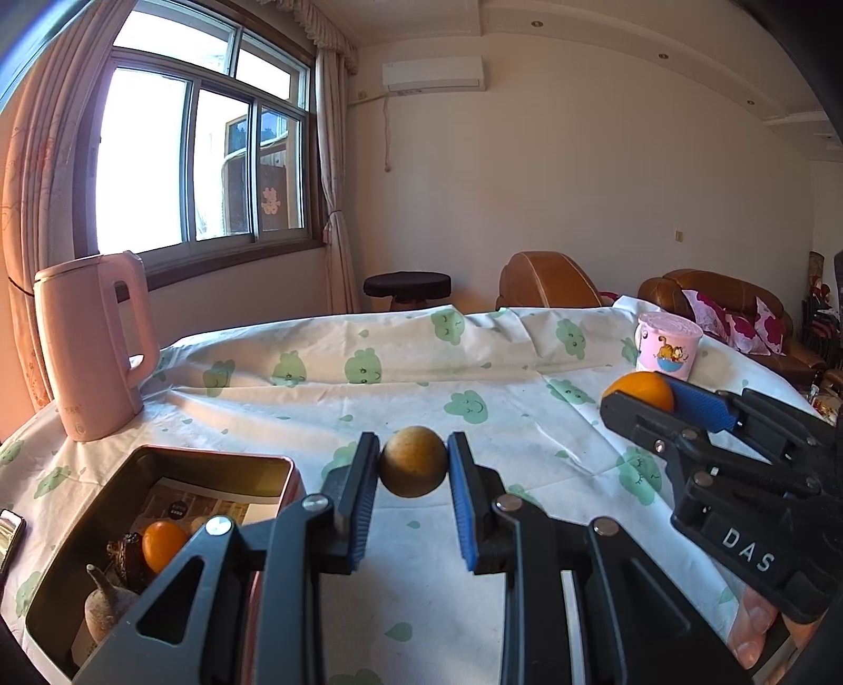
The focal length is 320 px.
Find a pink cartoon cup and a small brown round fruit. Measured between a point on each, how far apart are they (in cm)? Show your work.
Pink cartoon cup: at (665, 339), depth ≈ 31.5 cm
Small brown round fruit: at (414, 460), depth ≈ 10.5 cm
Difference in the image plane ≈ 32.6 cm
Depth difference = 31.5 − 10.5 = 21.0 cm
Distance = √(difference in the image plane² + depth difference²) = √(32.6² + 21.0²) = 38.8 cm
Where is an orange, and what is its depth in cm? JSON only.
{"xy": [648, 386], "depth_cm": 11.9}
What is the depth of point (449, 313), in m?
0.433
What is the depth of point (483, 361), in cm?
39.1
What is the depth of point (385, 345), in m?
0.397
